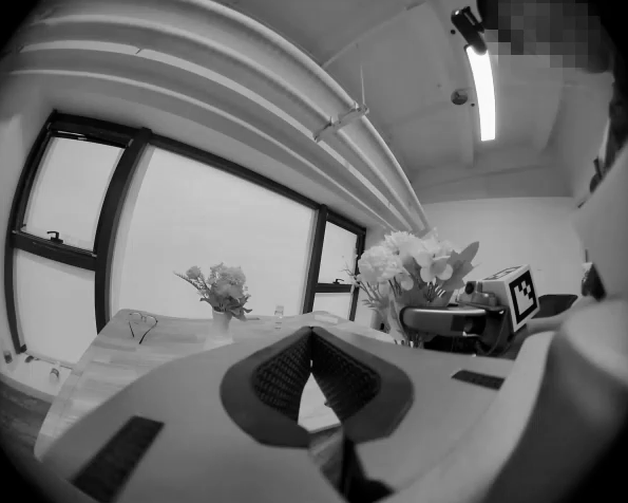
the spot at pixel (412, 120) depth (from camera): 1.64 meters
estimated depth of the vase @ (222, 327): 0.38 meters
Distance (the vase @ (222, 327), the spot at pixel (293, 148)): 1.21 meters
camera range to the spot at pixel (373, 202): 1.87 meters
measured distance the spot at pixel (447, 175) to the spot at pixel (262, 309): 3.63 meters
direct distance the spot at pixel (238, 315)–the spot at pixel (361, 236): 2.06 meters
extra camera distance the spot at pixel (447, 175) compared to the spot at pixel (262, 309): 1.05 meters
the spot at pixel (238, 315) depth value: 0.39 meters
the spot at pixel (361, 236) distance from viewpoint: 2.22 meters
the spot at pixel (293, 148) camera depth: 1.06 meters
